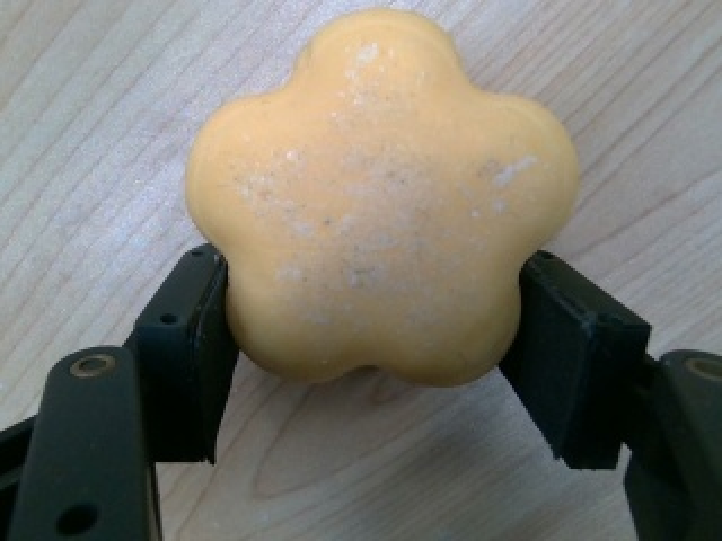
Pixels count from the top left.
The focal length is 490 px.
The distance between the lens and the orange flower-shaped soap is sixty-five millimetres.
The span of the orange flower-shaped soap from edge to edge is fifty-three millimetres.
